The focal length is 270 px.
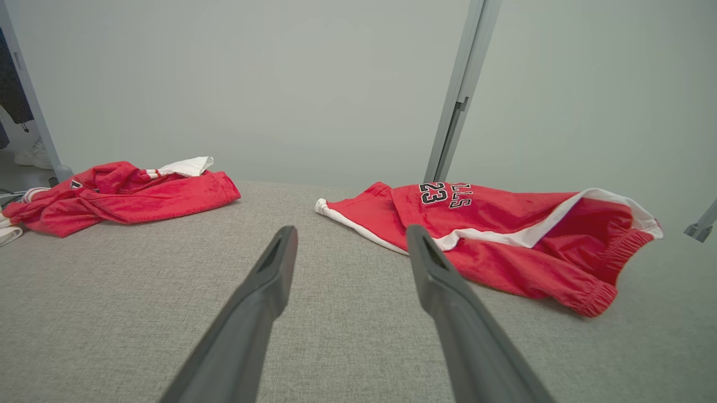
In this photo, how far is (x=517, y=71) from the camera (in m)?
0.654

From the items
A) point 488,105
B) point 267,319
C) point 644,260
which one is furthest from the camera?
point 488,105

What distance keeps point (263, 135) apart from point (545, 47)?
71.4cm

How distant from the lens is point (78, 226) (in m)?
0.286

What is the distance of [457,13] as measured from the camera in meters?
0.584

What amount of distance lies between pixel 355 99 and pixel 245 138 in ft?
0.966

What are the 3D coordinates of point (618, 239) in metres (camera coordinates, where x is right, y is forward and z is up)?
(0.260, 0.264, -0.026)

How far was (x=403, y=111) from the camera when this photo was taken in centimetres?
68.4

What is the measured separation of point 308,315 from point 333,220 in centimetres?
14.9

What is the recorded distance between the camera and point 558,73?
65.8 centimetres

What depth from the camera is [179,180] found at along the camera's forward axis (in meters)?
0.360

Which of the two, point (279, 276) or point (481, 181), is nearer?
point (279, 276)

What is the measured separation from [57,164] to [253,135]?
0.533 m

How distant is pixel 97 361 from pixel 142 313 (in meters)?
0.040

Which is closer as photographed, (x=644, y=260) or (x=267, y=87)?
(x=644, y=260)

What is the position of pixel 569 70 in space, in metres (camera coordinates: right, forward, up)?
(0.522, 0.655, 0.355)

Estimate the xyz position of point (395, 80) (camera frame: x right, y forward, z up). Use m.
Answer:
(0.087, 0.647, 0.316)

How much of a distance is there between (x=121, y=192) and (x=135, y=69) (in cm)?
45.6

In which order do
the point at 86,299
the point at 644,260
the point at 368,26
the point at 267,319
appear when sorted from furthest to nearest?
the point at 368,26 > the point at 644,260 > the point at 86,299 > the point at 267,319

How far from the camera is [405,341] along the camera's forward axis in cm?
21.1

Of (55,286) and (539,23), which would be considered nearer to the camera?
(55,286)

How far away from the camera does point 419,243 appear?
9.3cm

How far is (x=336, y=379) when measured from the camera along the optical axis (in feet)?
0.600
